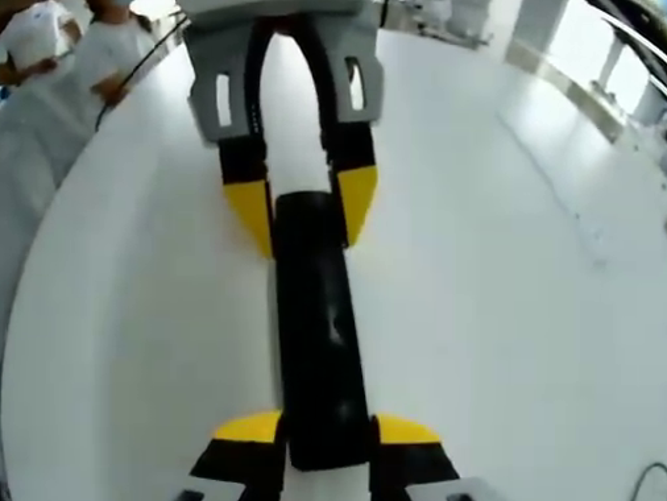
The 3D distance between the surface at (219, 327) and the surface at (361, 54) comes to 0.164 metres.
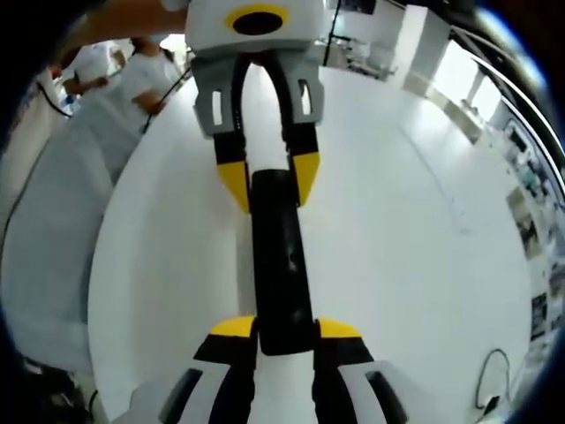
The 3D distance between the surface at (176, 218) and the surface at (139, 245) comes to 0.058 metres.
